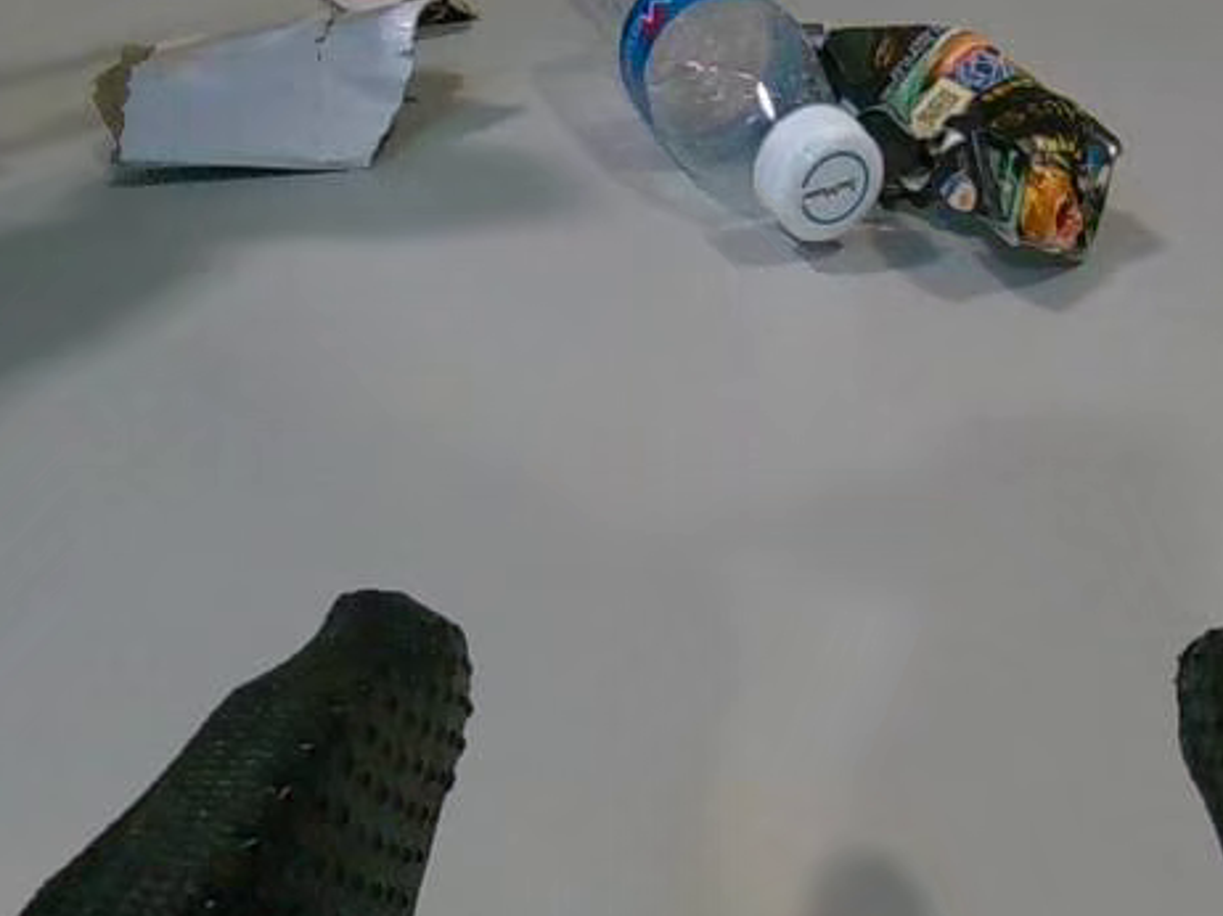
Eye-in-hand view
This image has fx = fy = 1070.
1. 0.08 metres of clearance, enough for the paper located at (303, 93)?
yep
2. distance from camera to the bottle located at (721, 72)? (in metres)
0.285 metres
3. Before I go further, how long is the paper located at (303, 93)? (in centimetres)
8.6 centimetres
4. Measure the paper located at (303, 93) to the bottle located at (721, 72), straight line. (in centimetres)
12.8 centimetres
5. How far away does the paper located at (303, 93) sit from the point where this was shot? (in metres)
0.315 metres
